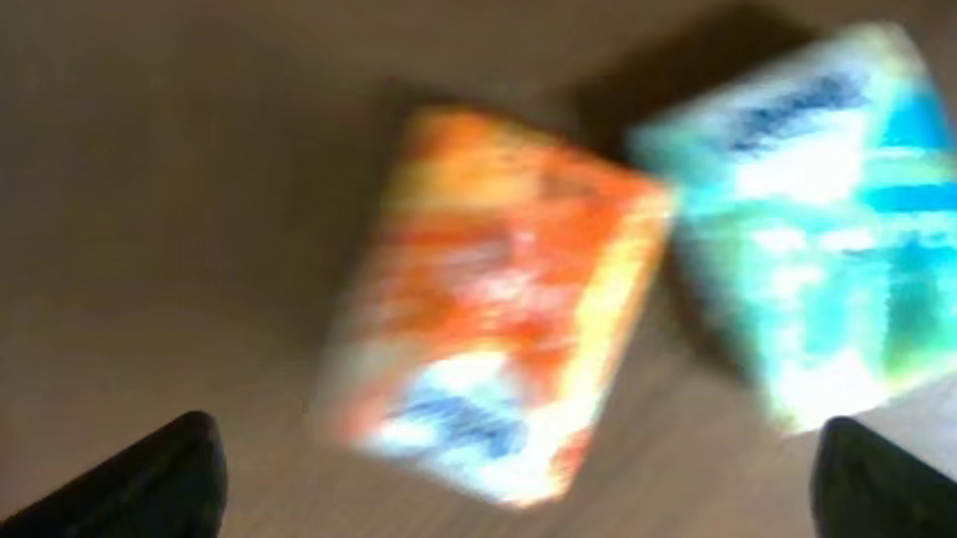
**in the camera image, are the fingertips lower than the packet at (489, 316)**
yes

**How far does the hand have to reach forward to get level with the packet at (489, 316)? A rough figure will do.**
about 6 centimetres

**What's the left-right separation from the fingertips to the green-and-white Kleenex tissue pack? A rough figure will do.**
7 centimetres to the right

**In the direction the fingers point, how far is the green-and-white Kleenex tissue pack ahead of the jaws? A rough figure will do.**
about 6 centimetres

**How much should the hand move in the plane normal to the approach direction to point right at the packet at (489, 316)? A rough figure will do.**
1 centimetre to the left; 2 centimetres down

